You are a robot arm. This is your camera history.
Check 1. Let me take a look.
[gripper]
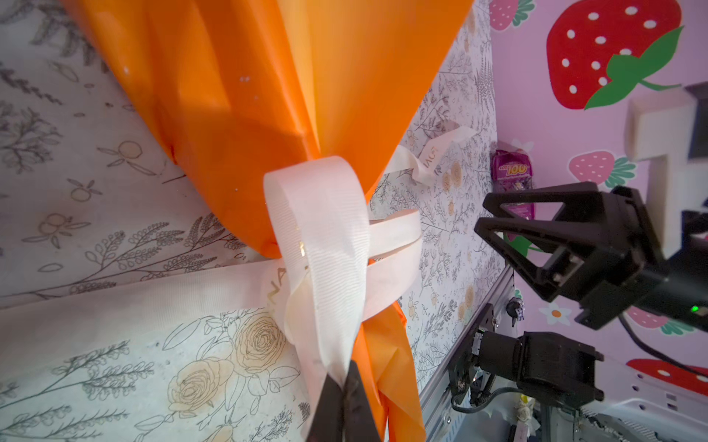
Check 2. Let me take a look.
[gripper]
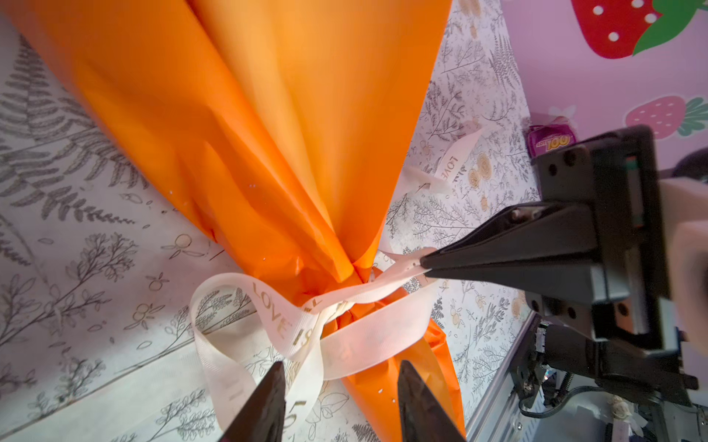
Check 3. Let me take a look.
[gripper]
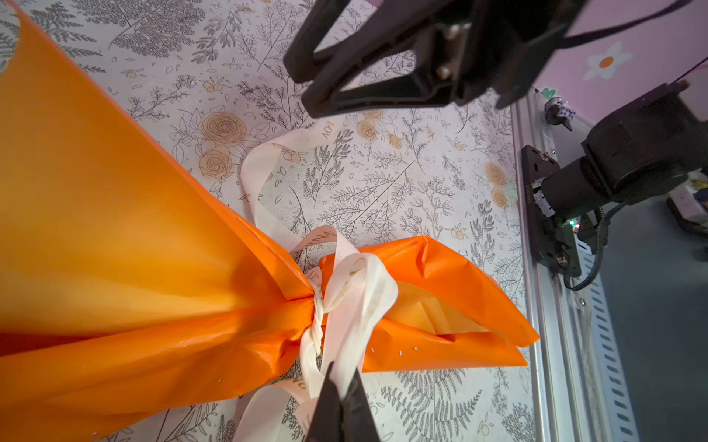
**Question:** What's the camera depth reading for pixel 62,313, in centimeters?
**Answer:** 9.3 centimetres

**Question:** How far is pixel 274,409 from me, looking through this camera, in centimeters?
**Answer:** 16.4 centimetres

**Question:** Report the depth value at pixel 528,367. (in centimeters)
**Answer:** 25.0 centimetres

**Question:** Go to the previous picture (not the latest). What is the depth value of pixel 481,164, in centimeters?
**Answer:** 37.0 centimetres

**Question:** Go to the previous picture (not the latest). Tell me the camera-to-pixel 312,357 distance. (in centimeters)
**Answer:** 13.1 centimetres

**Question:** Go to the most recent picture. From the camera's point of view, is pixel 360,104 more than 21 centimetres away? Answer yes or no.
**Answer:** no

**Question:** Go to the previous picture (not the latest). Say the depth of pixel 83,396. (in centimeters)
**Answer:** 12.4 centimetres

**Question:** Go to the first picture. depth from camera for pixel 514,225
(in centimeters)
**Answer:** 19.8 centimetres

